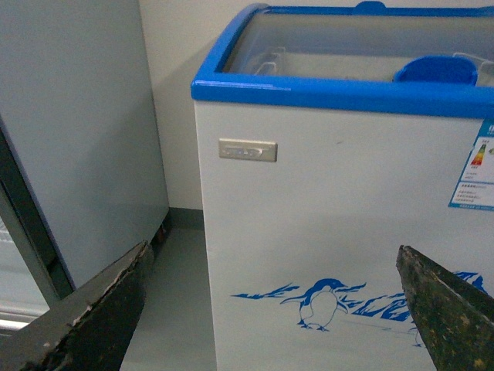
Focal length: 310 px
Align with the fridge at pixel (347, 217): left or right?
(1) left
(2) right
2

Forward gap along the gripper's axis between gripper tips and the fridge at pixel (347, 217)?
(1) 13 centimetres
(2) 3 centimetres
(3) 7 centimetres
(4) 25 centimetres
4

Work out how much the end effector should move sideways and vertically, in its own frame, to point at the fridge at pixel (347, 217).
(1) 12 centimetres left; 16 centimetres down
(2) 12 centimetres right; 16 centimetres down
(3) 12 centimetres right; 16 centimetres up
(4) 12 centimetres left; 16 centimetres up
2

